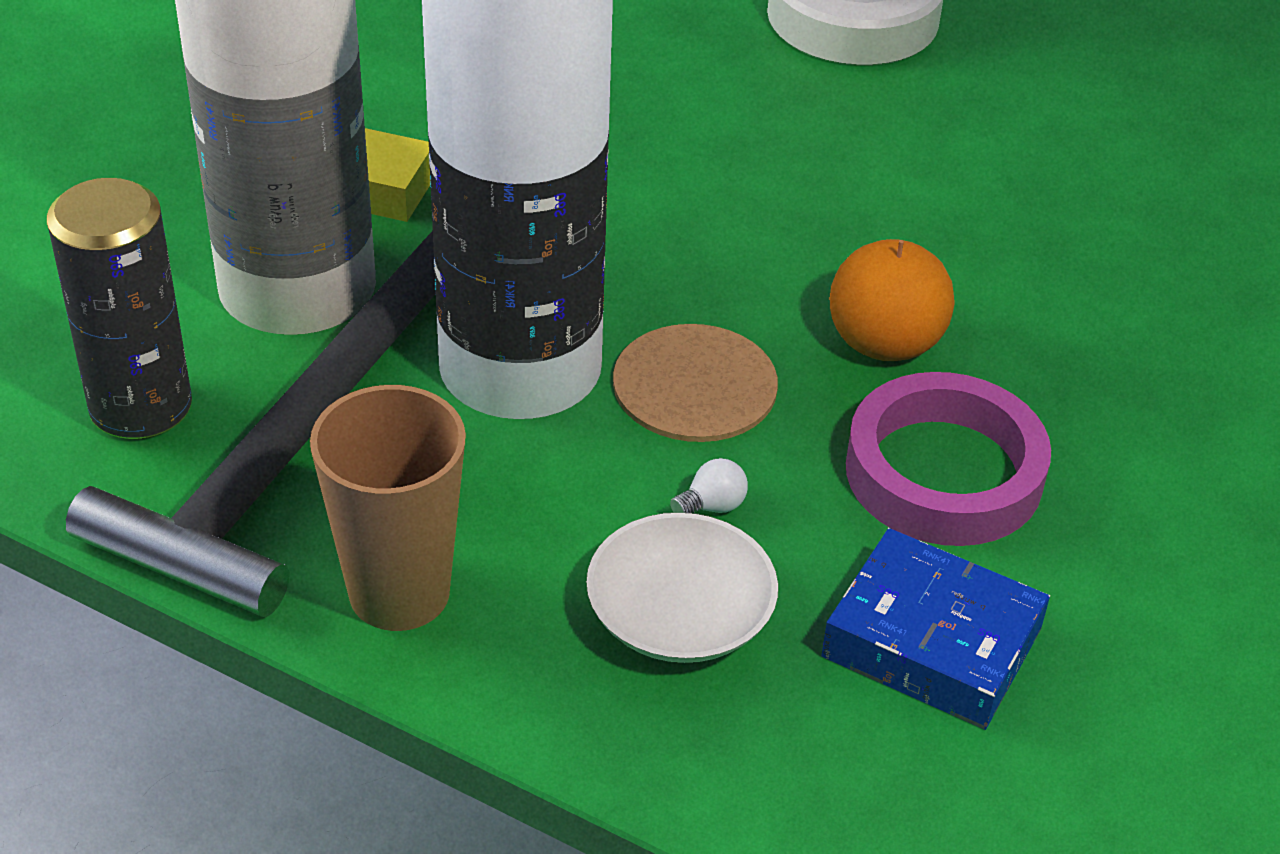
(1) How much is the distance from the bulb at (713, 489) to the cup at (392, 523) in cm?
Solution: about 18.2 cm
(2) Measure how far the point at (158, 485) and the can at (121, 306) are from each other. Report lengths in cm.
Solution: about 9.8 cm
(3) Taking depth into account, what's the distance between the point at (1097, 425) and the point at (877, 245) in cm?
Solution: about 15.1 cm
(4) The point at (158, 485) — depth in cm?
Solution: about 100.8 cm
